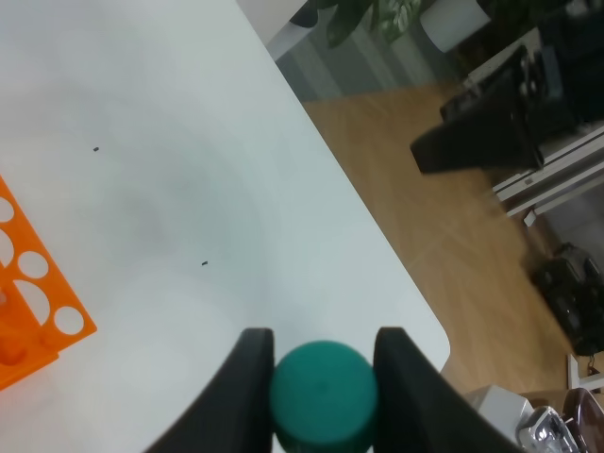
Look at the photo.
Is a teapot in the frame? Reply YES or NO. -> NO
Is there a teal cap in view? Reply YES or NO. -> YES
